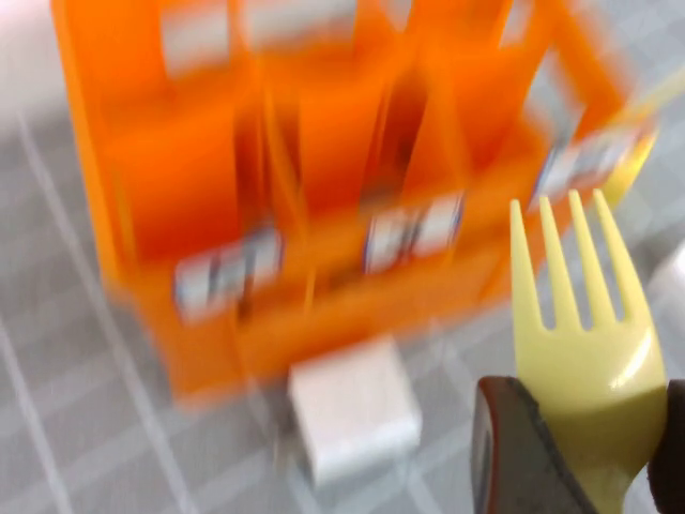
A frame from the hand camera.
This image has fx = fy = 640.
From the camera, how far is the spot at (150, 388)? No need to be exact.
It's 35 centimeters away.
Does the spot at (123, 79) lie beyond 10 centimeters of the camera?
yes
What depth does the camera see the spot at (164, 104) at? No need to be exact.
34 centimeters from the camera.
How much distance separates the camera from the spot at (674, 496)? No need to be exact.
Depth: 11 centimeters.
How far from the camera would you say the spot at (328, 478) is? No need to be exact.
Close to 33 centimeters.
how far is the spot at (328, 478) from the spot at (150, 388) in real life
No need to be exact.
Best guess: 11 centimeters.
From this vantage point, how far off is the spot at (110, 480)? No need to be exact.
33 centimeters or so.
